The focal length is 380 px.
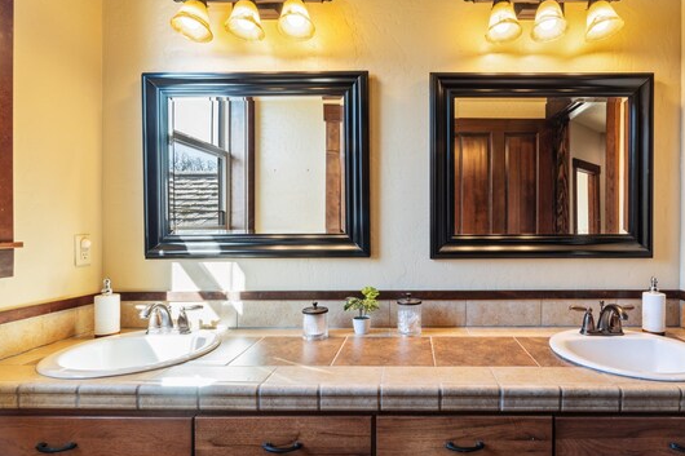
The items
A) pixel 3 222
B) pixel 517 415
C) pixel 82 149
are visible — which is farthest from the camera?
pixel 82 149

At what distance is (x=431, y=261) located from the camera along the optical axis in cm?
152

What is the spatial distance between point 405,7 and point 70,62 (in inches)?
50.3

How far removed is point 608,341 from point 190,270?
62.9 inches

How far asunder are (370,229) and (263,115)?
62 centimetres

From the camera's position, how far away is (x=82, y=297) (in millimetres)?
1529

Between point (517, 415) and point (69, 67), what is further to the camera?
point (69, 67)

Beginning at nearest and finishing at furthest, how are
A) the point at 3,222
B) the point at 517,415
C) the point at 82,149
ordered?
1. the point at 517,415
2. the point at 3,222
3. the point at 82,149

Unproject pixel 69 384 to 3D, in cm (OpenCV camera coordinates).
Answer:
(-70, 40, 104)

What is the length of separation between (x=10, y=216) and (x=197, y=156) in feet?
1.97

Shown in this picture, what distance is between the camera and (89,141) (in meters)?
1.57

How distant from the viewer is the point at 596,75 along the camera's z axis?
1.44 m

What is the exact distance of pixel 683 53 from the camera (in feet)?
4.66

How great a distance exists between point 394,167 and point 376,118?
210mm

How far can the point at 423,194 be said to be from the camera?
1.52 m

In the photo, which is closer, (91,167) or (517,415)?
(517,415)

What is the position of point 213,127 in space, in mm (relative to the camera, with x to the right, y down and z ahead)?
(-509, -405, 1581)

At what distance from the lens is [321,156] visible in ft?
5.05

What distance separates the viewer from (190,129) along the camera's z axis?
1.59 m

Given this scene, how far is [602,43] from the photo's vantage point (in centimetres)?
146

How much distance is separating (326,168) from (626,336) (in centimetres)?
127

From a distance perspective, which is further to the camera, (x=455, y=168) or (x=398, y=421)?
(x=455, y=168)

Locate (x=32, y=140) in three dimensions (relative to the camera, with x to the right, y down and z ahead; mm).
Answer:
(-1021, -292, 1354)
